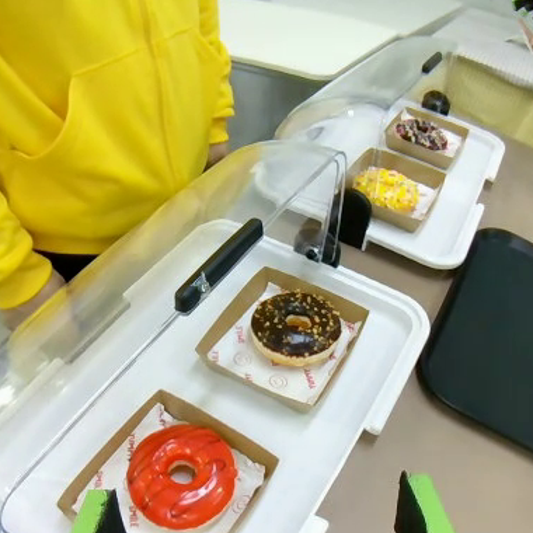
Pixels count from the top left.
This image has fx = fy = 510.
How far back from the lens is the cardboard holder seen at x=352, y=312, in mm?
539 mm.

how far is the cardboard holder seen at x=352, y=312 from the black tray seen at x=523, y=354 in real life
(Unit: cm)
22.1 cm

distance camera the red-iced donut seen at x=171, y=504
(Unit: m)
0.384 m from the camera.

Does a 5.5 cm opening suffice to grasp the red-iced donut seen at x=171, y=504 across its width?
no

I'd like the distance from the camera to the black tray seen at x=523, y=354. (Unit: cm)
Estimated at 52.8 cm.

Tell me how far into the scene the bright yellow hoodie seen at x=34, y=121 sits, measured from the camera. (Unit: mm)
Roughly 472 mm from the viewpoint.

